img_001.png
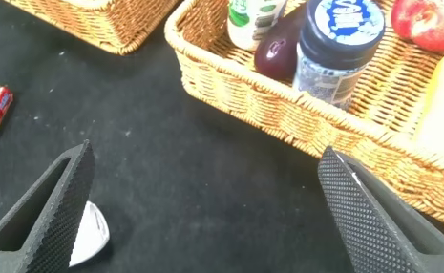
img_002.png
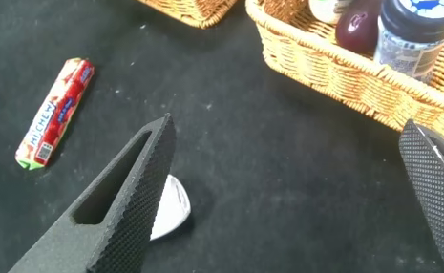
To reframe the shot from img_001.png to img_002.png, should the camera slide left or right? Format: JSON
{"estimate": "left"}
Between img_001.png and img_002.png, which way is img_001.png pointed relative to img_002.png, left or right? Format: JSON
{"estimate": "right"}
